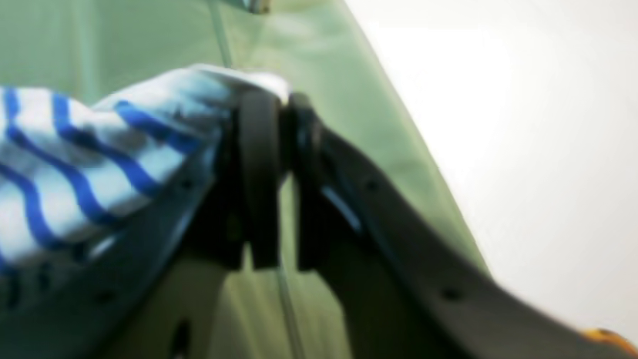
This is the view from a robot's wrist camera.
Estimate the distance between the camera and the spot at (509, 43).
0.521m
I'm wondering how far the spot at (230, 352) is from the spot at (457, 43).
0.412m
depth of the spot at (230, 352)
0.296m
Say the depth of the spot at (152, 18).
0.436m
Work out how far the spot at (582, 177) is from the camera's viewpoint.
0.438m
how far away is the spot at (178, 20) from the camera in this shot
0.441m
